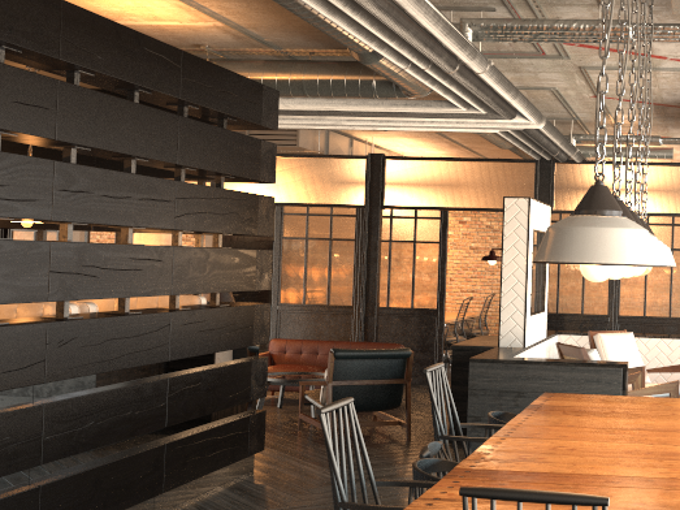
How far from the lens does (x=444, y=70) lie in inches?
261

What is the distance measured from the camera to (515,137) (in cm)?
1044

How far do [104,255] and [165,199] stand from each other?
70cm

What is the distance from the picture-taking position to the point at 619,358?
10.2 m

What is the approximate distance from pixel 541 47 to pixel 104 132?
3.10m

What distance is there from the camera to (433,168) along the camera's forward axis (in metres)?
12.5

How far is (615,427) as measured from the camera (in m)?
4.96

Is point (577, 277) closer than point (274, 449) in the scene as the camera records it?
No

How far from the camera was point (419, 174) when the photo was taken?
41.3 ft

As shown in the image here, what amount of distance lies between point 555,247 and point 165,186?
4.12 metres

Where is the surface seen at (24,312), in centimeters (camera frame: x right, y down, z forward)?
(-164, 31, 644)

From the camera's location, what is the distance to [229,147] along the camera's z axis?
7440 millimetres

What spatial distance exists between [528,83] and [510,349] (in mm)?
2294

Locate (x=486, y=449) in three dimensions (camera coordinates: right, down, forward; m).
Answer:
(0.60, 0.79, 4.41)

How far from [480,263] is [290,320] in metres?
4.14

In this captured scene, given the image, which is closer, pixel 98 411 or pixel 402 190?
pixel 98 411

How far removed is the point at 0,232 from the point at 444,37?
5270 millimetres

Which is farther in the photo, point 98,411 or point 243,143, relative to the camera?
point 243,143

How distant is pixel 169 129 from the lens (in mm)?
6672

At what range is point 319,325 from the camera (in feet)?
46.1

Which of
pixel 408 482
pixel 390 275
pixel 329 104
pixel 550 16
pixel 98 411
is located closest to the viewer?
pixel 408 482

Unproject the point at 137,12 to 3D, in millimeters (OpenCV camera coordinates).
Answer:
(-1265, -1579, 7530)

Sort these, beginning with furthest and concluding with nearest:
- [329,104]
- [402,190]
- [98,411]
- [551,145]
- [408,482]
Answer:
[402,190] → [551,145] → [329,104] → [98,411] → [408,482]
